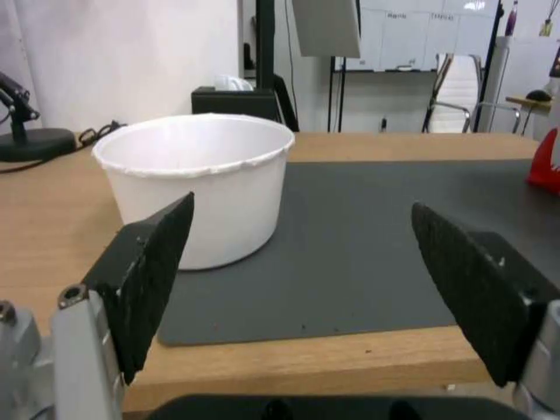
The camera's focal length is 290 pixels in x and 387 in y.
The depth at the spot at pixel (x=370, y=129) is 322.8 cm.
The depth at the spot at pixel (x=213, y=69) is 77.0 cm.
The depth at the spot at pixel (x=298, y=22) is 193.9 cm.
The depth at the spot at pixel (x=247, y=328) is 24.4 cm.
The depth at the spot at pixel (x=174, y=139) is 42.6 cm.
The depth at the spot at pixel (x=445, y=174) is 56.8 cm.
